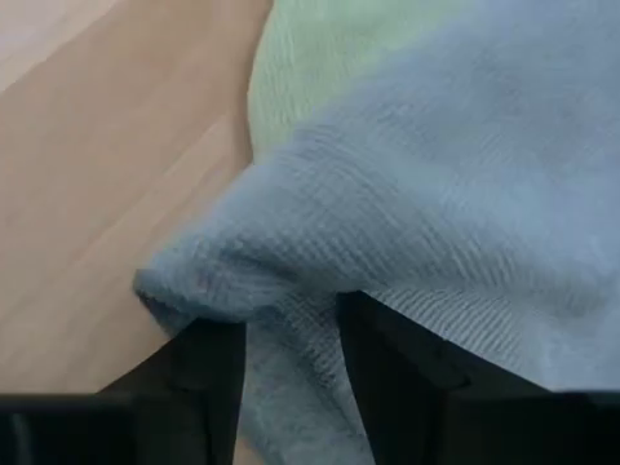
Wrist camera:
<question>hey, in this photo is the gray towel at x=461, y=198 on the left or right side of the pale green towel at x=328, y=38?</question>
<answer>Right</answer>
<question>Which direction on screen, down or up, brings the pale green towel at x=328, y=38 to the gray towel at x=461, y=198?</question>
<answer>Down</answer>
